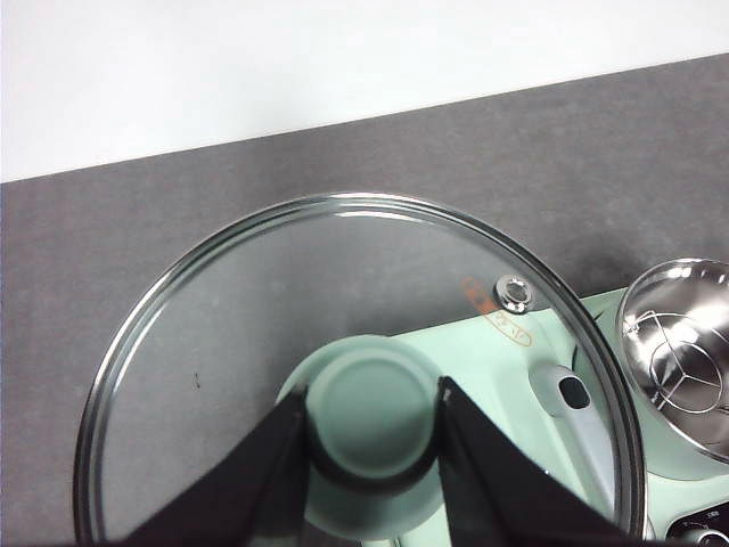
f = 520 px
Prompt: Is the small steamer at 680,354 further back in the scene than the spot at pixel 350,124? Yes or no?
Response: no

Prompt: Give me the range from the camera to the spot at pixel 432,217. Tell me briefly.
Response: Approximately 17.6 centimeters.

Prompt: Please compare the spot at pixel 294,429 and the spot at pixel 71,189 and say which is nearer to the camera. Tell me briefly.
Response: The spot at pixel 294,429, by the look of it.

Prompt: camera to the spot at pixel 376,528 distance pls
Answer in a sentence.
Response: I'd estimate 10.9 centimeters.

Prompt: Say the depth of the spot at pixel 363,494. Tell me briefly.
Response: Looks like 10.4 centimeters.

Prompt: Looking at this photo, what's the depth of the spot at pixel 386,471? Answer in a sentence.
Response: It's roughly 10.2 centimeters from the lens.

Prompt: If I drew a straight line from the spot at pixel 432,217 to the small steamer at 680,354, how long would it be? Answer in a sentence.
Response: They're about 37.2 centimeters apart.

